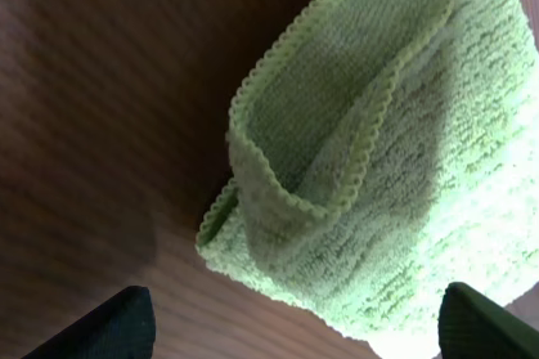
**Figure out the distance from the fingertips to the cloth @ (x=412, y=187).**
4.8 cm

